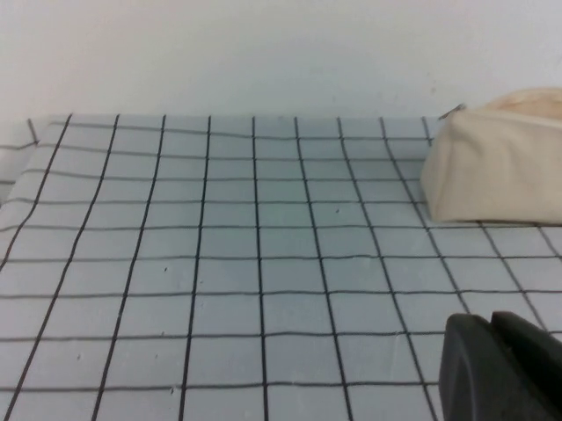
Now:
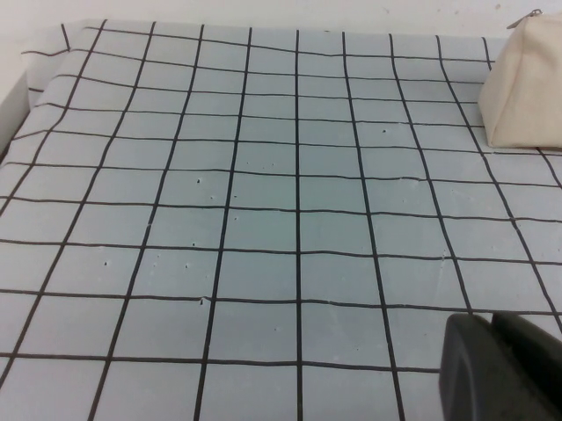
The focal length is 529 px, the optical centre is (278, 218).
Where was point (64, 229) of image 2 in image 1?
[38, 324]
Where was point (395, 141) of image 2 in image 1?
[348, 219]
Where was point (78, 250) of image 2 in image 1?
[52, 344]
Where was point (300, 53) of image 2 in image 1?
[256, 138]
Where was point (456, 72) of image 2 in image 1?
[400, 151]
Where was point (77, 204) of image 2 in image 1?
[50, 298]
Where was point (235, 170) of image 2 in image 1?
[200, 256]
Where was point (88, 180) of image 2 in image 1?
[59, 274]
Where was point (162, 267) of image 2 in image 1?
[133, 359]
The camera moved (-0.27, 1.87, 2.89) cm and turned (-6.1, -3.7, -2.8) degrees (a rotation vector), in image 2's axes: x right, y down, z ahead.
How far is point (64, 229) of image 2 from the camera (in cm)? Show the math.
Same point in image 1: (38, 324)
Lens distortion: small
Without the rotation = (38, 324) rotated by (6.1, 3.7, 2.8) degrees = (78, 254)
Shift in y = 254 - 229 = 25 px
Pixels from centre = 254 - 218 = 36 px
Depth = (focal length · move down - pixels from centre · move ahead) / shift = (529 · 1.87 - 36 · 2.89) / 25 = (989.23 - 104.04) / 25 = 885.19 / 25 = 35.4 cm
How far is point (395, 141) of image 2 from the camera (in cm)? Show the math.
Same point in image 1: (348, 219)
Lens distortion: small
Without the rotation = (348, 219) rotated by (6.1, 3.7, 2.8) degrees = (385, 167)
Shift in y = 167 - 141 = 26 px
Pixels from centre = 167 - 218 = -51 px
Depth = (focal length · move down - pixels from centre · move ahead) / shift = (529 · 1.87 - (-51) · 2.89) / 26 = (989.23 - (-147.39)) / 26 = 1136.62 / 26 = 43.7 cm
